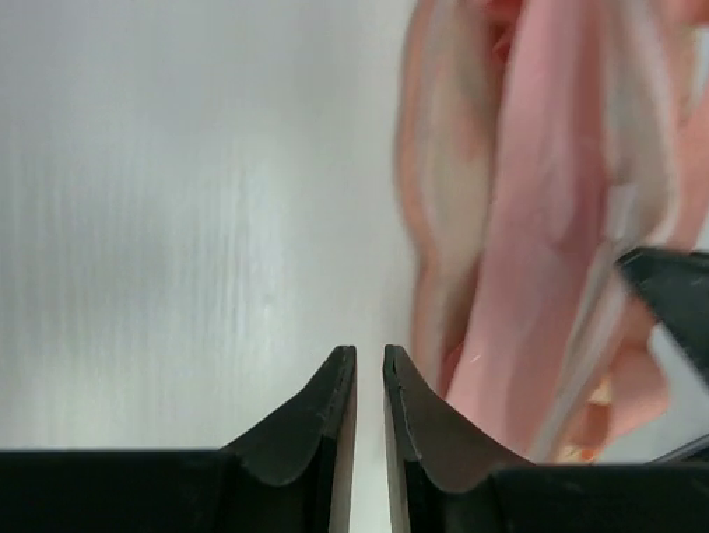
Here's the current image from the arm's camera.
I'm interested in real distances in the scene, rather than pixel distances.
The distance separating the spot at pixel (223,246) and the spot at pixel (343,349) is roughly 8.6 centimeters.
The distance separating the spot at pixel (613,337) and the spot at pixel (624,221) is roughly 4.6 centimeters.
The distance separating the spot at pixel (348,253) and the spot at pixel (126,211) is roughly 9.2 centimeters.
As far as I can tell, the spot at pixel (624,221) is 21.1 centimeters from the camera.
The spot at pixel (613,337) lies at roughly 21.2 centimeters from the camera.
